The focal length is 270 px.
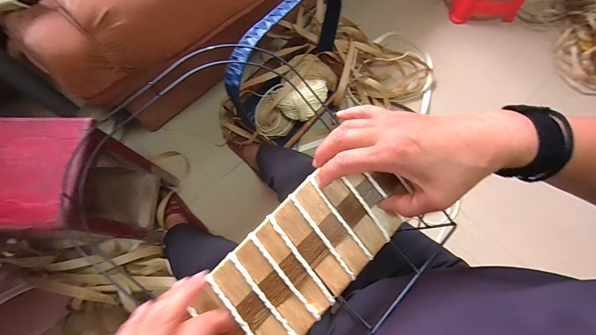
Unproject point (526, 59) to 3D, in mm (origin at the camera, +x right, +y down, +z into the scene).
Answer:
(988, -466, 1149)

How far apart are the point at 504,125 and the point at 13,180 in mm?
751

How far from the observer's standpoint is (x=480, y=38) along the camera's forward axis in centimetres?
121.8

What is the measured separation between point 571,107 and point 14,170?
177.2 centimetres

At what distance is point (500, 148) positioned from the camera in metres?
0.211

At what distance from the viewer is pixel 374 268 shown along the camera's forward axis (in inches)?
19.19

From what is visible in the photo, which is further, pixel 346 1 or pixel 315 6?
pixel 346 1

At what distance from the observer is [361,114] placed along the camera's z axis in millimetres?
289

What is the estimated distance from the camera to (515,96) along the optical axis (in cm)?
120.3

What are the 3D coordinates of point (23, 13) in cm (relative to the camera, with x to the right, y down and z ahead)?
(-59.9, -33.6, 58.1)

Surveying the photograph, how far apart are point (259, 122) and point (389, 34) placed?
0.698 metres

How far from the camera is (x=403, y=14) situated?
133.1cm

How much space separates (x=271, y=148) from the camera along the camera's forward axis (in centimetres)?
78.2

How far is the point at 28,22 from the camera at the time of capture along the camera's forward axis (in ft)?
1.901

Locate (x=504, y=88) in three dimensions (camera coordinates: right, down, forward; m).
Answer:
(0.957, -0.367, 1.231)

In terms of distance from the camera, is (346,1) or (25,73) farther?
(346,1)

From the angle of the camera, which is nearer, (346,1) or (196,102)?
(196,102)

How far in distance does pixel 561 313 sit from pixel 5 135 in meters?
0.838

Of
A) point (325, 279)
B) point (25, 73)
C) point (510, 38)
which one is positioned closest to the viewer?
point (325, 279)

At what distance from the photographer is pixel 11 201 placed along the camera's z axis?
0.483 m

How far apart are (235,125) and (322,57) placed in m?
0.394

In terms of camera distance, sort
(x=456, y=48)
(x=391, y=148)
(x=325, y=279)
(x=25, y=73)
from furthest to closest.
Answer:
(x=456, y=48)
(x=25, y=73)
(x=325, y=279)
(x=391, y=148)

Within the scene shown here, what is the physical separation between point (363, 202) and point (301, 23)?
0.991 m
